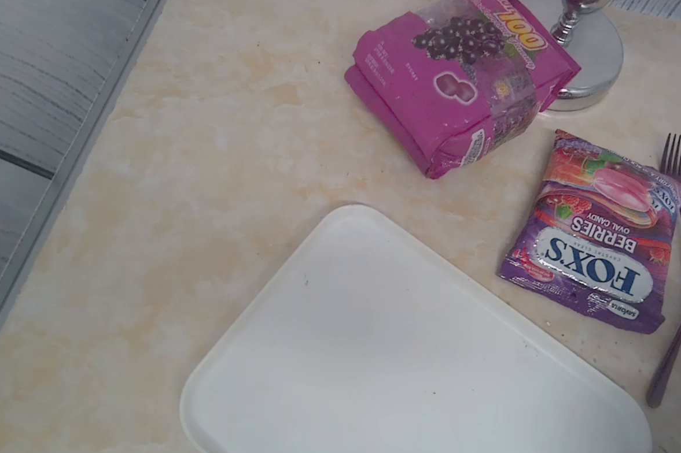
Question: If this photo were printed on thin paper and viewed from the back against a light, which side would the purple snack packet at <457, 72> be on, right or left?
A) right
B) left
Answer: B) left

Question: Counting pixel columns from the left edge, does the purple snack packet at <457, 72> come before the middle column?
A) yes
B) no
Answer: B) no

